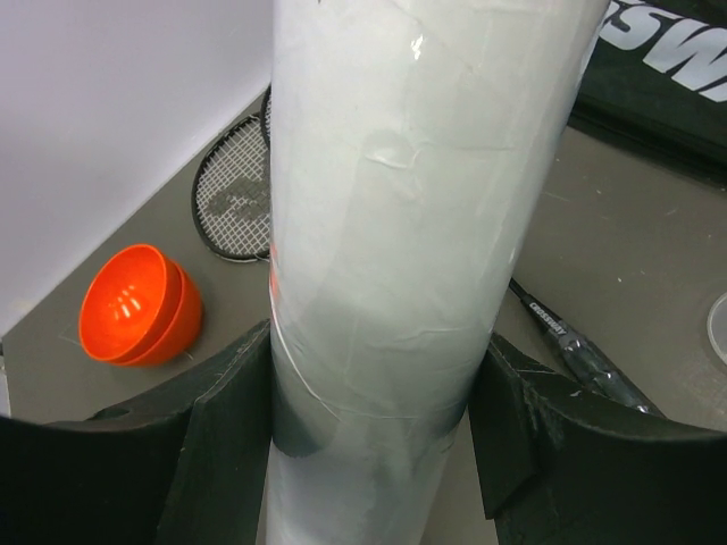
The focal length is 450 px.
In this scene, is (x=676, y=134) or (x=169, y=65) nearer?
(x=676, y=134)

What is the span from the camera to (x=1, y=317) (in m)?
0.617

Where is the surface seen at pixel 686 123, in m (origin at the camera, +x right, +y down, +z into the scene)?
(0.243, -0.115, 0.335)

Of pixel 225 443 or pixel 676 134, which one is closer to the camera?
pixel 225 443

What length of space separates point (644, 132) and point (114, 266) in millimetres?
491

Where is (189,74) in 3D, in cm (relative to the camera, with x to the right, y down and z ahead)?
(-23.9, -26.3, 58.2)

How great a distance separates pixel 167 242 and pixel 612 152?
1.617 feet

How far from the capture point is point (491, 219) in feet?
0.277

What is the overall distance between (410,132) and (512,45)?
20 mm

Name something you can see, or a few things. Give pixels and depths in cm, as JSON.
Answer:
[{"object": "tube", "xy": [409, 227], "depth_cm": 8.2}]

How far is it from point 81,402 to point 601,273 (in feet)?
1.756

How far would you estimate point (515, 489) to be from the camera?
0.092 meters

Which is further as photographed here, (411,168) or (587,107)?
(587,107)

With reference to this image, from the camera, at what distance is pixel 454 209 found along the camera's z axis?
0.265ft

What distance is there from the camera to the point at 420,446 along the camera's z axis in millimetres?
113

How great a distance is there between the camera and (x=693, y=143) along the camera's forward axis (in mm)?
323

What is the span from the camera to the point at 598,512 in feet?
0.201

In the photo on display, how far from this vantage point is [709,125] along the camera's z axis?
1.073 feet
